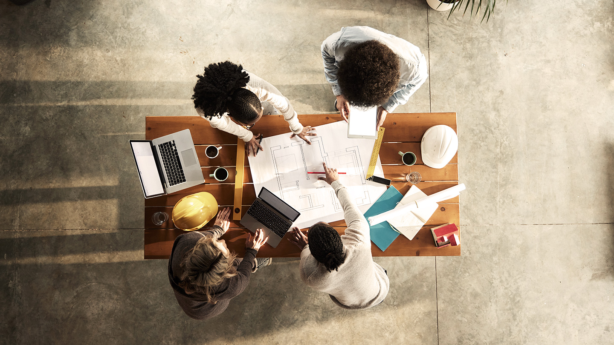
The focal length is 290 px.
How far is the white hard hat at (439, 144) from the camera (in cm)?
159.4
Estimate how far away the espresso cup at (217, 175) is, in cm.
170.6
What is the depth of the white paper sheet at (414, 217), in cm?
168.2
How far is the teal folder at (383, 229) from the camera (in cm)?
170.3
